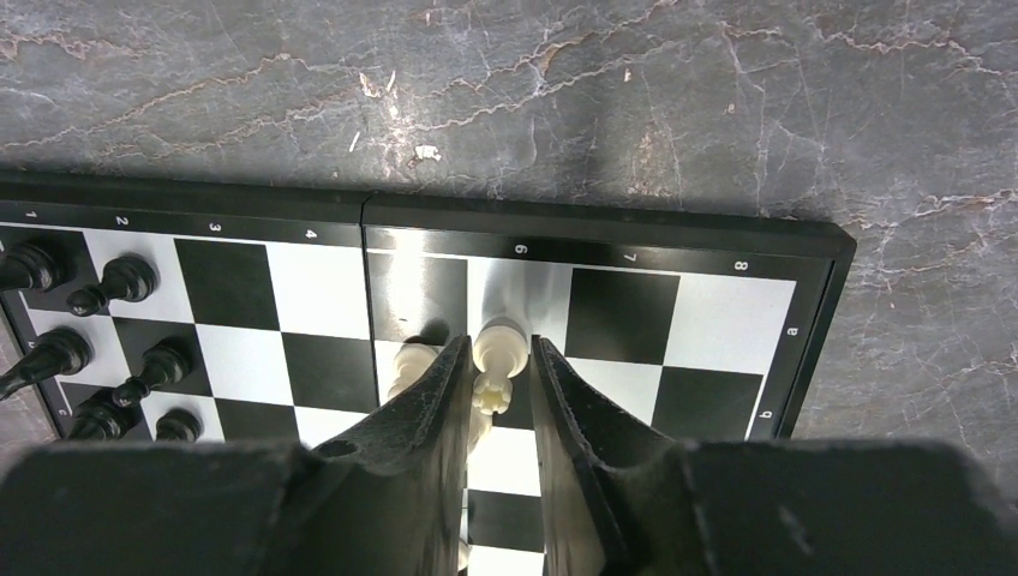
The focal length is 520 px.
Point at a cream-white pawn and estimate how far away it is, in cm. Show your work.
Location: (499, 351)
Endpoints: (499, 325), (499, 412)
Size in pixels = 412 − 325 = 87 px
True size ≈ 2.6 cm
Depth = focal length × true size / size in pixels = 520 × 2.6 / 87 = 15.5 cm
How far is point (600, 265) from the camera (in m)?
0.15
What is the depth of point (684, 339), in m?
0.16
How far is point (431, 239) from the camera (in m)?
0.15
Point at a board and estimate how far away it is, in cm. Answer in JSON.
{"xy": [680, 303], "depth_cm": 15.5}
